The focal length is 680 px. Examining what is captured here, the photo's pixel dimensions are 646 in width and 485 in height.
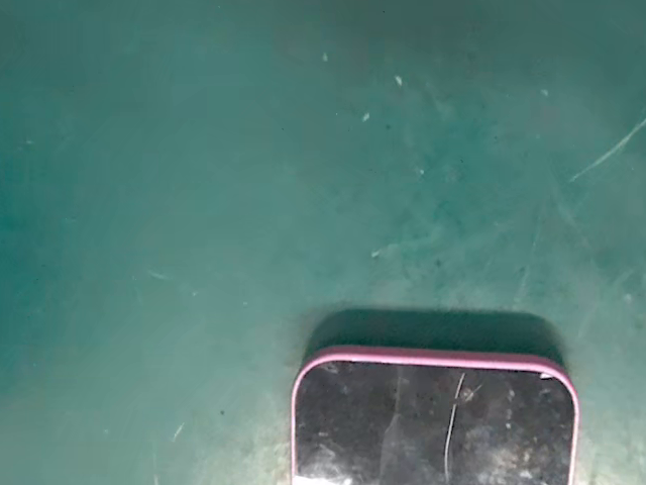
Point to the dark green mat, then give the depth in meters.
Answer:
(197, 13), 0.166 meters

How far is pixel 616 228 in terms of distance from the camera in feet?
0.513

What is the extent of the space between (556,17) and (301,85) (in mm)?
61

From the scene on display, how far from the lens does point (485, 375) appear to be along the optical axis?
0.521ft

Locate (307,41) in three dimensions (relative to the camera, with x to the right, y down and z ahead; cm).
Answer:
(-0.2, -4.3, 16.2)

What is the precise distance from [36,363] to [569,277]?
13.9 centimetres

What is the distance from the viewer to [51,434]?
0.192 m

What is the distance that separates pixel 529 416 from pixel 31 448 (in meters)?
0.132

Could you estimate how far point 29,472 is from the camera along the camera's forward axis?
7.66 inches

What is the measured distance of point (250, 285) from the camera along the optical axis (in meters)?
0.175

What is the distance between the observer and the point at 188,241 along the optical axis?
17.6 centimetres

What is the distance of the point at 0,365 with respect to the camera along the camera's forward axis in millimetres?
190

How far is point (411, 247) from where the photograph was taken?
0.166m

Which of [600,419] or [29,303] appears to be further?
[29,303]

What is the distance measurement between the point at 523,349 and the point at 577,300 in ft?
0.059

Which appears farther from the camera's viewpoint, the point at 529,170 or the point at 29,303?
the point at 29,303

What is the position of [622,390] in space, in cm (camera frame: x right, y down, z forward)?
(7.7, 3.6, 16.3)
